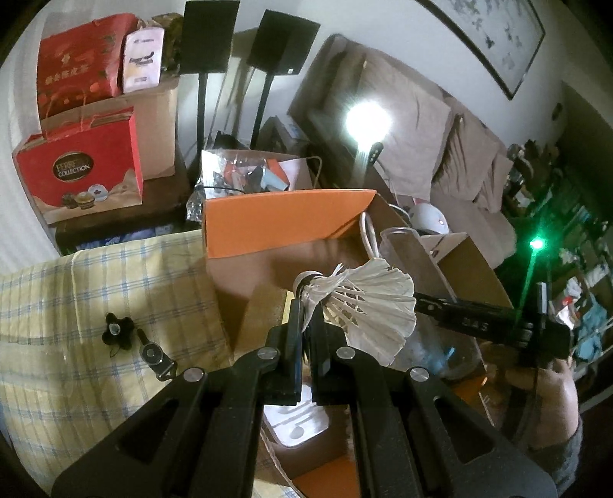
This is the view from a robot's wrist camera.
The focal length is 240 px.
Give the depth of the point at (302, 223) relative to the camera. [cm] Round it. Approximately 31 cm
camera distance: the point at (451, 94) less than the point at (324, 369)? No
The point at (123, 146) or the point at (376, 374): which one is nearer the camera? The point at (376, 374)
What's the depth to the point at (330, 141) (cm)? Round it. Approximately 66 cm
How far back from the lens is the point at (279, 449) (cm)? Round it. Approximately 17 cm
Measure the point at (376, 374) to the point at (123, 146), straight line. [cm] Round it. Approximately 55 cm
